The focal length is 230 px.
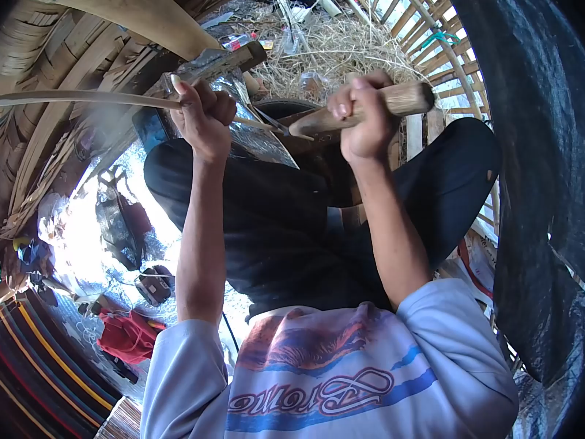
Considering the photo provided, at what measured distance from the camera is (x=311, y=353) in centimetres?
23.9

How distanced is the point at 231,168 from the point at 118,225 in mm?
369

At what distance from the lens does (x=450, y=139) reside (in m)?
0.266

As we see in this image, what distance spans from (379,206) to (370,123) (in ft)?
0.371

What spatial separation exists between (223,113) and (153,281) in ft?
1.700

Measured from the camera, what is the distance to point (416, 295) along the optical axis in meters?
0.274

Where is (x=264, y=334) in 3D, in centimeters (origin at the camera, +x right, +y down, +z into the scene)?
(-3.9, 16.5, 28.9)

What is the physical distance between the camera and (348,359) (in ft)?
0.688

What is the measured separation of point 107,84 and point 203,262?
1.477 feet

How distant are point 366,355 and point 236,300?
0.426 m

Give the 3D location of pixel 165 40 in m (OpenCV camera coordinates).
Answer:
(-0.231, -0.325, 0.259)

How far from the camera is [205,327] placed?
0.860 ft

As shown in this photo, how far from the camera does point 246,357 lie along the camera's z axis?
9.47 inches

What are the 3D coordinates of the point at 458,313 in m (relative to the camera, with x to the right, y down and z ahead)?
(0.216, 0.122, 0.213)

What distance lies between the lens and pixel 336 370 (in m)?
0.202

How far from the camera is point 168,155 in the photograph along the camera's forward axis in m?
0.323

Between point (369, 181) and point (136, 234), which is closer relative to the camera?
point (369, 181)

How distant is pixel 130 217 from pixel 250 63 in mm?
513

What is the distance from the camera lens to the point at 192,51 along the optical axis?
13.22 inches
